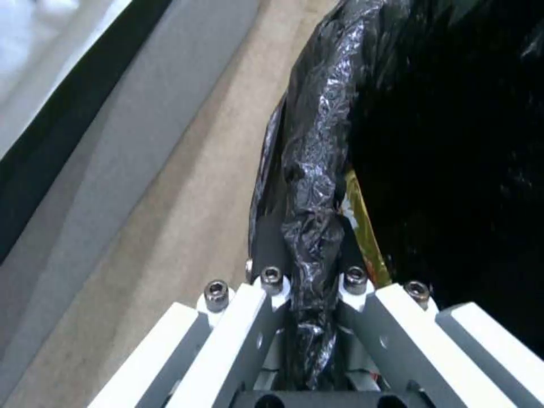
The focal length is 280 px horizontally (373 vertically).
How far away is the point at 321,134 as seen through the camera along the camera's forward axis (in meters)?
0.114

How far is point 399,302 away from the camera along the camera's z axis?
80 millimetres

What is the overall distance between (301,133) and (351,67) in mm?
33

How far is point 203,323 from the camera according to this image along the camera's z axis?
0.087 m

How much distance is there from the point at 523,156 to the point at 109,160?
1.665 feet

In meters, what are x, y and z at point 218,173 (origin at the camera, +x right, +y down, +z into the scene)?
(-0.111, -0.049, 0.555)

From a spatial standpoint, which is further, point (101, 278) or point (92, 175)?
point (101, 278)

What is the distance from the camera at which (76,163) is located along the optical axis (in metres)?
0.398

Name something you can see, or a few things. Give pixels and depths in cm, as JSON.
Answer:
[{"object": "crinkly black bag liner", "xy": [311, 187], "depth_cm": 10.7}]

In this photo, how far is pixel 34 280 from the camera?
1.323ft

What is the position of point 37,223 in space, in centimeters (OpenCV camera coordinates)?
(-32.5, 1.8, 37.9)

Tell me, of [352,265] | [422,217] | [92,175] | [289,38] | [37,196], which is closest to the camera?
[352,265]

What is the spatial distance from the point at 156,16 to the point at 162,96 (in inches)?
4.13

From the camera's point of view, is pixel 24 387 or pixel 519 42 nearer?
pixel 519 42

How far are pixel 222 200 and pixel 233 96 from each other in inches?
8.23

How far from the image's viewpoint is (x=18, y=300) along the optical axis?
1.289 feet

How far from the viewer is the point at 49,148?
0.312 meters

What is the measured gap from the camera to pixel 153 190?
552 millimetres
